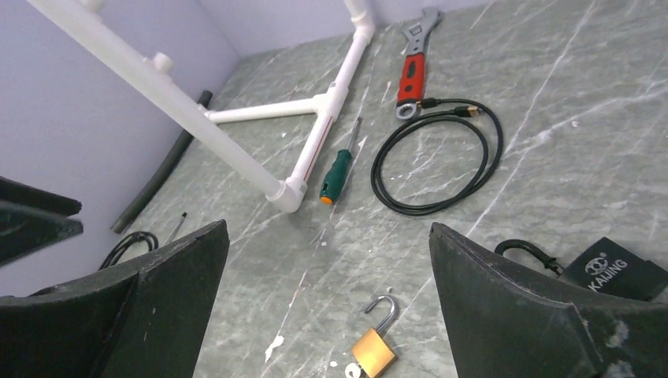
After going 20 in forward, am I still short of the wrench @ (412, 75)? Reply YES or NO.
NO.
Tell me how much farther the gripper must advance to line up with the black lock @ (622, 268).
1.4 in.
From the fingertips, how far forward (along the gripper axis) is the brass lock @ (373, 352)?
0.3 in.
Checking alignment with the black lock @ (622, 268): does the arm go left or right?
Right.
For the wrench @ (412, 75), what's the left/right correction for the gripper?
Right: 4.4 in.
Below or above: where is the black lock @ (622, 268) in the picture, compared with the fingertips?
Below.
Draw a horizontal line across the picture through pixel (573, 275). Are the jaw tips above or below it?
Above.
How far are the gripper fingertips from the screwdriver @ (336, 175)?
12.5 in.
